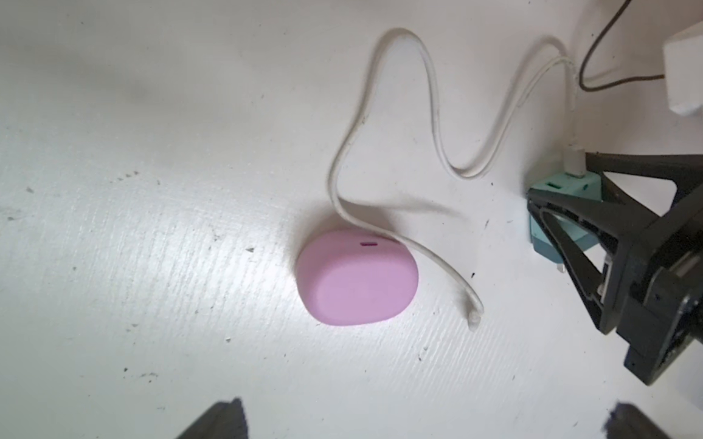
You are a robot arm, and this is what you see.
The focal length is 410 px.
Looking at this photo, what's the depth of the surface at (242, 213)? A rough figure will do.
It's roughly 19 centimetres from the lens.
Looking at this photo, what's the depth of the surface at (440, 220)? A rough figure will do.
It's roughly 23 centimetres from the lens.
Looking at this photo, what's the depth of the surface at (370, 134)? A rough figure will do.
It's roughly 20 centimetres from the lens.
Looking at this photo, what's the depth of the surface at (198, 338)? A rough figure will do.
It's roughly 21 centimetres from the lens.
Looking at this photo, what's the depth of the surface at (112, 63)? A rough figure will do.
It's roughly 16 centimetres from the lens.
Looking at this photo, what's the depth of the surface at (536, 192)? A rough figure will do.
It's roughly 23 centimetres from the lens.
